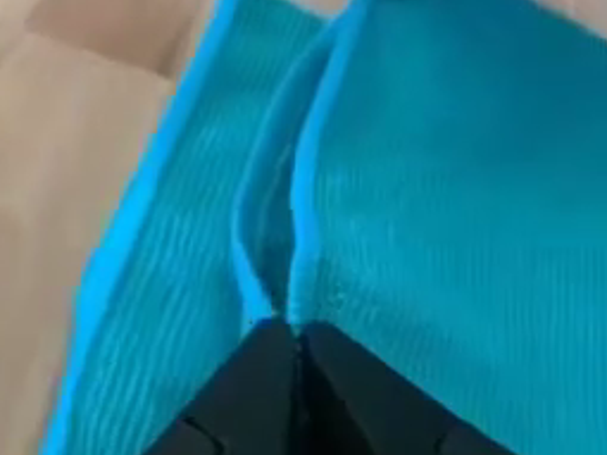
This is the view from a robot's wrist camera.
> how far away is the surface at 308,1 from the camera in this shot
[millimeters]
217 millimeters.
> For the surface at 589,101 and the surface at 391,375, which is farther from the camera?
The surface at 589,101.
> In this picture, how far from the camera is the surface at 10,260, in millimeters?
143 millimeters.
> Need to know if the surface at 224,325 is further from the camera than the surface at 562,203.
No.
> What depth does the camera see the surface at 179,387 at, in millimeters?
139 millimeters.
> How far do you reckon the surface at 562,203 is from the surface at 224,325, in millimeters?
97 millimeters.
